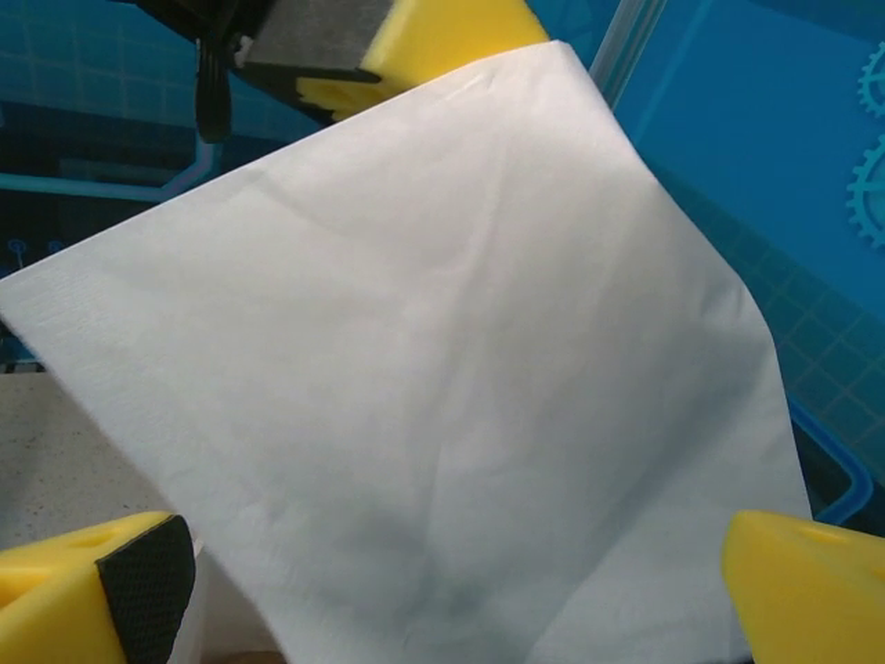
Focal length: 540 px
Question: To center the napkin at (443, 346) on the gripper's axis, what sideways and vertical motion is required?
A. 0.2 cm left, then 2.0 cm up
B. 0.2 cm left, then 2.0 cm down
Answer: A

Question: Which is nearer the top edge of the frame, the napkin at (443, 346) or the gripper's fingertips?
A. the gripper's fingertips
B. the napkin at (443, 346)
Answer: B

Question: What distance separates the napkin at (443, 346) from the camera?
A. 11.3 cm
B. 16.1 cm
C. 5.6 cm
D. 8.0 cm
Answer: A

